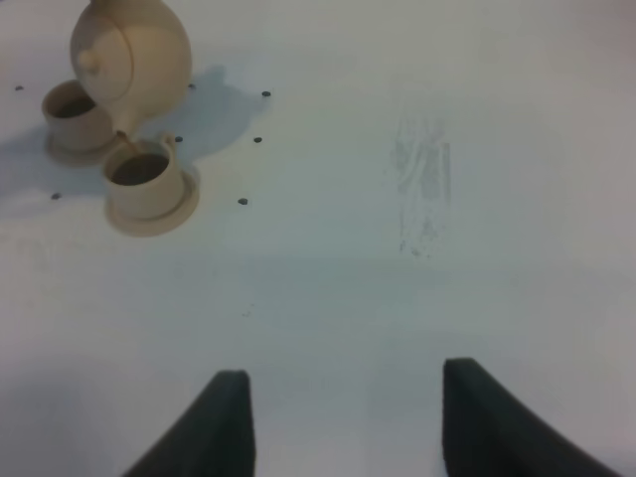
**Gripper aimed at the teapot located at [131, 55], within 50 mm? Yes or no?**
No.

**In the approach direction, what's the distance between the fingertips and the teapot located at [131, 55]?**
33.1 cm.

